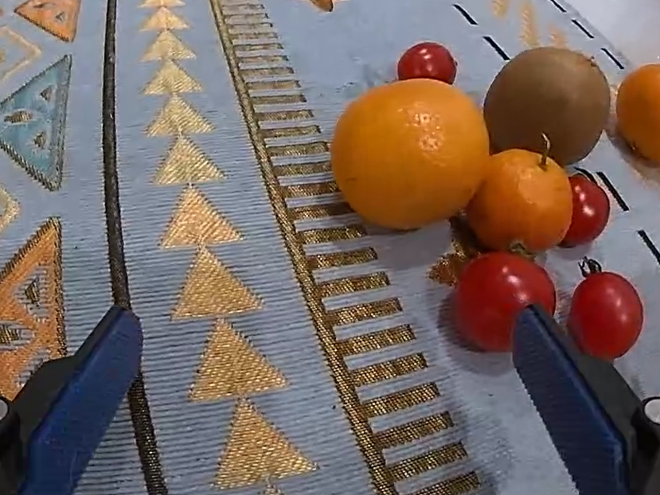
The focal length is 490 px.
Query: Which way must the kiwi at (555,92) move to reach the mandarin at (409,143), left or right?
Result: left
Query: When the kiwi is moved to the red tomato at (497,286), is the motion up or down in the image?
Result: down
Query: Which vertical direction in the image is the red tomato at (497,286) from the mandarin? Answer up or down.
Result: down
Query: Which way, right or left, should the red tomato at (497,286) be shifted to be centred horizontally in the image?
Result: left
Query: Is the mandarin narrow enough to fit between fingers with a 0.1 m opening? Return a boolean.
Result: true
